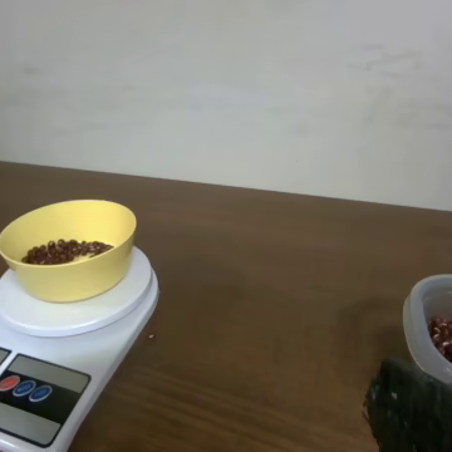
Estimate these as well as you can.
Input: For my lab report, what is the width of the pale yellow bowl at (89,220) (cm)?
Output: 11.3 cm.
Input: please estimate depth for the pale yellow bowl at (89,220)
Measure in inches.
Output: 16.0 in.
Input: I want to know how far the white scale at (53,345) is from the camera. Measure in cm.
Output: 31.9 cm.
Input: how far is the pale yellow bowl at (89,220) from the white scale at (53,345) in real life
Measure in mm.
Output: 133 mm.
